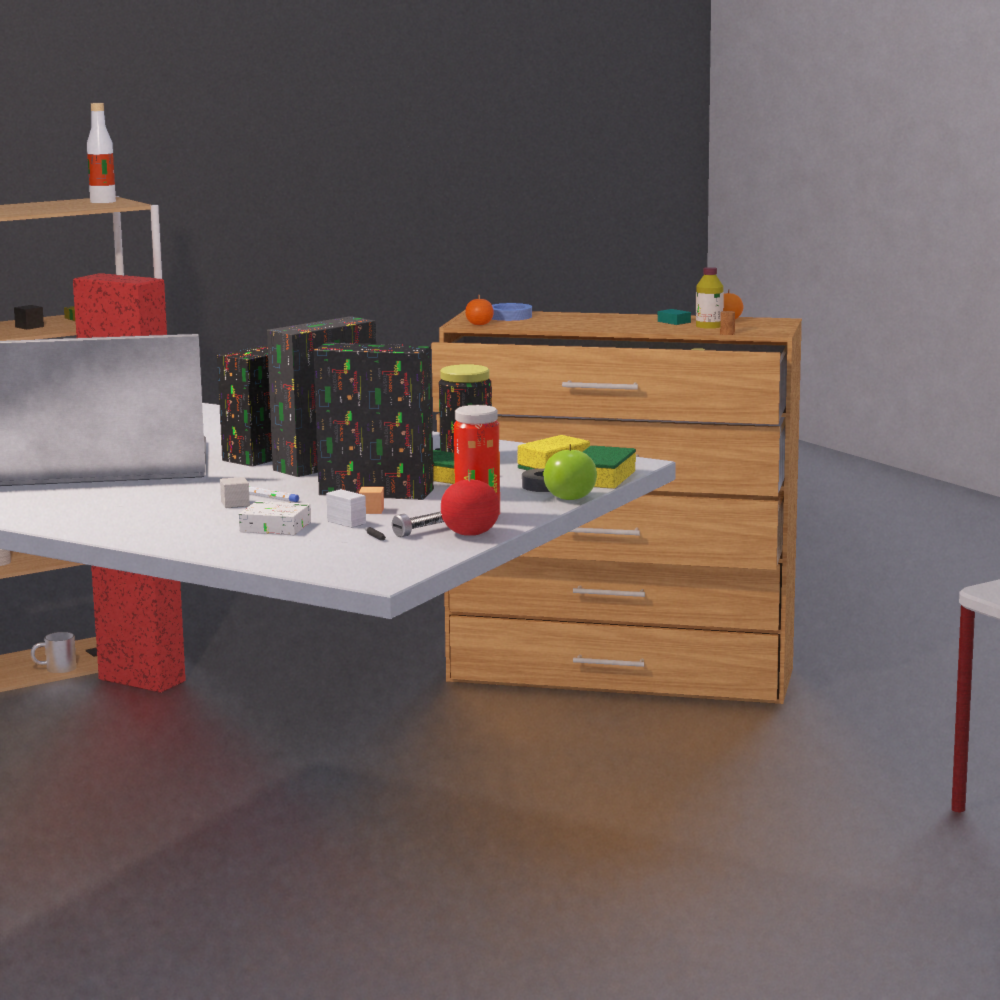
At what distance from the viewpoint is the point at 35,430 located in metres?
3.052

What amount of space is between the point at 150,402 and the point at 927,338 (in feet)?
13.605

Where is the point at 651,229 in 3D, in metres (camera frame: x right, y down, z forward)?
(0.546, -0.975, 7.483)

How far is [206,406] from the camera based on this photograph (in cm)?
360.7

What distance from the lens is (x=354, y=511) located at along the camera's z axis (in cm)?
283.0

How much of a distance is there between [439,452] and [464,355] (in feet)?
4.947

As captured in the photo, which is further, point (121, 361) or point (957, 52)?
point (957, 52)

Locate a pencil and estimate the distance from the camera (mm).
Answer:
(274, 494), 2985 mm

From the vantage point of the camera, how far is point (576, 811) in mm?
4199

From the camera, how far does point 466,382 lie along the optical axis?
123.50 inches

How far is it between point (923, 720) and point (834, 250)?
2736 millimetres

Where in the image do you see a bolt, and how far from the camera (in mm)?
[408,524], 2773 mm

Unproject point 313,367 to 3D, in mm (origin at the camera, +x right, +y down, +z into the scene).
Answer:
(-278, -197, 3093)

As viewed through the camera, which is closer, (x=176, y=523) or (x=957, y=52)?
(x=176, y=523)

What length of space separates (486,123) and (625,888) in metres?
3.757

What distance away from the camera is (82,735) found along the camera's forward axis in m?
4.642

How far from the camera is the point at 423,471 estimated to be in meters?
2.964

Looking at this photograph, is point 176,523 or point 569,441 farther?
point 569,441

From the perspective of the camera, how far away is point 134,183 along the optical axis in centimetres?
639.9
